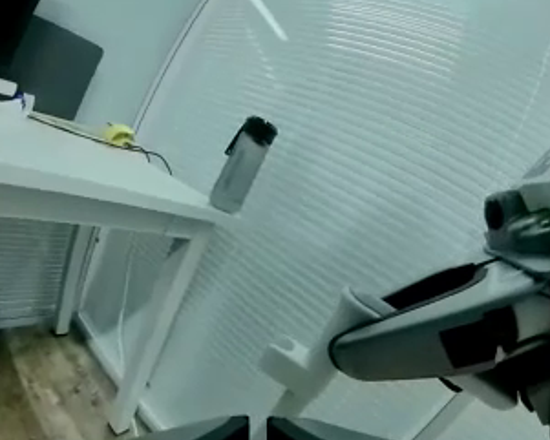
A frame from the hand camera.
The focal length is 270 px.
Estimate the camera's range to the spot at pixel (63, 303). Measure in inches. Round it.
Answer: ~34 inches
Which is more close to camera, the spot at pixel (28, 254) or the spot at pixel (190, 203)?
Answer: the spot at pixel (190, 203)
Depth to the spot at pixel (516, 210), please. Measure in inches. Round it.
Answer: ~5 inches
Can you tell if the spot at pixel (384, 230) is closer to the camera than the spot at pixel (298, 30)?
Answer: yes
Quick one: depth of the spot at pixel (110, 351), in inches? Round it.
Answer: ~35 inches
